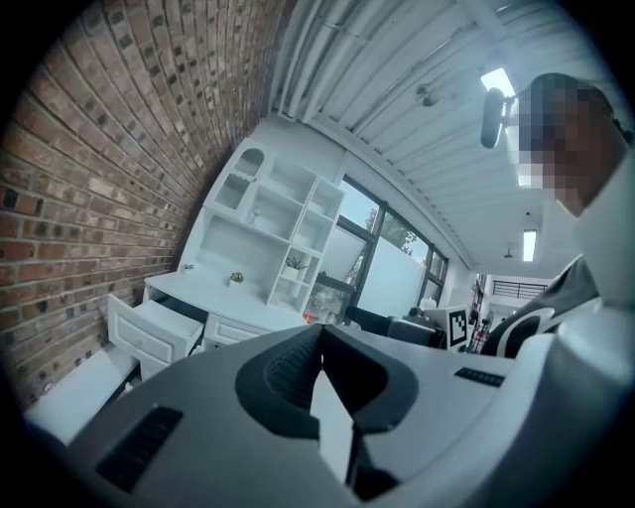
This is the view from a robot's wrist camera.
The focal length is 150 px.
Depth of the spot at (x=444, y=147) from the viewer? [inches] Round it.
49 in
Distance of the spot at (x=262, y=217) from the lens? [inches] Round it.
50 in
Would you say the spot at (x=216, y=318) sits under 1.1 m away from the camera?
yes
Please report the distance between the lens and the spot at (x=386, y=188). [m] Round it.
2.05 m
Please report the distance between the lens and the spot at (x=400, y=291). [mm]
2505 mm
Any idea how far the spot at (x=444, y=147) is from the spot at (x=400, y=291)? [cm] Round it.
233 cm
